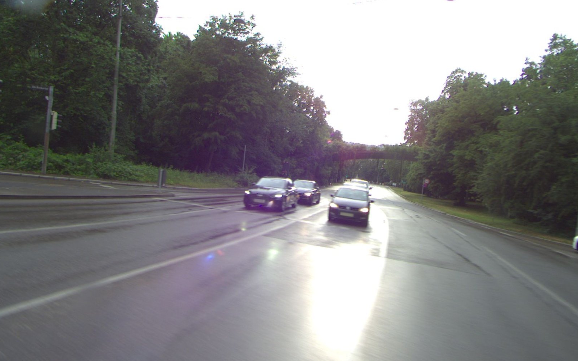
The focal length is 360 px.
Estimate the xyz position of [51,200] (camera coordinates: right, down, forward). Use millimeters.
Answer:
(-7009, 580, 10580)

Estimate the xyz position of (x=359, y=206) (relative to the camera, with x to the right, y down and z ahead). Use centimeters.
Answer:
(275, 99, 1379)

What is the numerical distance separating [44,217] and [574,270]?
1393 cm

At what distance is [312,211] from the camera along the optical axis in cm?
1730

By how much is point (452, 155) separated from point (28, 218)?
156ft

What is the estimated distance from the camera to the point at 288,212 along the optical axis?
51.9ft

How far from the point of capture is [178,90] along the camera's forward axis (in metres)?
37.9

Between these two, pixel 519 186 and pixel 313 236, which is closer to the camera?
pixel 313 236

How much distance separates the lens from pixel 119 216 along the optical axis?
962 centimetres

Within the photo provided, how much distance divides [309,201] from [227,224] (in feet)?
35.0

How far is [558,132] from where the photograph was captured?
20.5 m

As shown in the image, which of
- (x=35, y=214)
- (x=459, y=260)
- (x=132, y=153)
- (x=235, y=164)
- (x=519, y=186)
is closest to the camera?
(x=35, y=214)

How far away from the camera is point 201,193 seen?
22.2m

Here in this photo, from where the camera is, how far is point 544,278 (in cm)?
815

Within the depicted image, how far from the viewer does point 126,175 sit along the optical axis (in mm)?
22338

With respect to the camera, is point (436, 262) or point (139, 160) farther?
point (139, 160)

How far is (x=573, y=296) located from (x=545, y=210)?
19.7m

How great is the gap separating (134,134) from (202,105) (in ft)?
25.6

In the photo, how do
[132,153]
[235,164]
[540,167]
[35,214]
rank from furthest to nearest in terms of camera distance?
[235,164]
[132,153]
[540,167]
[35,214]

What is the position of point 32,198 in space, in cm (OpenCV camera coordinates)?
(-726, 48, 1013)

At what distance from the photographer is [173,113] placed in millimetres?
35630

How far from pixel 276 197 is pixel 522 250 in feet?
31.1

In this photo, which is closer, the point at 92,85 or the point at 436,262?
the point at 436,262
